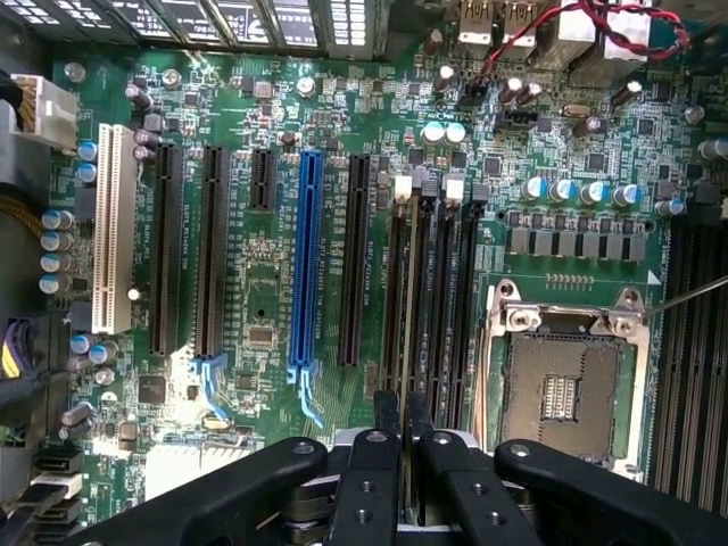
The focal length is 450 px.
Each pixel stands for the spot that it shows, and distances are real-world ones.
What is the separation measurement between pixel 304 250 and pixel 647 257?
15.1 cm

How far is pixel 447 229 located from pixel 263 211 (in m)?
0.08

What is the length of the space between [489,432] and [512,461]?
0.11m

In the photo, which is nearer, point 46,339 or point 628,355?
point 46,339

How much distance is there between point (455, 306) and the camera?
0.640 feet

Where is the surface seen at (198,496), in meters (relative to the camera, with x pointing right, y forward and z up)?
(-0.030, 0.082, -0.040)

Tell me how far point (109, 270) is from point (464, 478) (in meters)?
0.16

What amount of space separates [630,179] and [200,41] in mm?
194

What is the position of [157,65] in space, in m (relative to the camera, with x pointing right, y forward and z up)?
(-0.088, 0.189, 0.091)

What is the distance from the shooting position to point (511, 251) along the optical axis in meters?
0.19

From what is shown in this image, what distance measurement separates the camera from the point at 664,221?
0.20m

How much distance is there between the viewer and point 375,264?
195mm

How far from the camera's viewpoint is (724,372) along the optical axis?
0.20 metres

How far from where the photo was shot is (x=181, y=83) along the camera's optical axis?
19.0cm

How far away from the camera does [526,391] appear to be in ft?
0.65

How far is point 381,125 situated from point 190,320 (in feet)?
0.39

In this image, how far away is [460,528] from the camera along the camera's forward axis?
2.96 inches

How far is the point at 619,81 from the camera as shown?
192mm

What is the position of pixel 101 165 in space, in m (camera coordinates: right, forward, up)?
(-0.104, 0.177, 0.045)
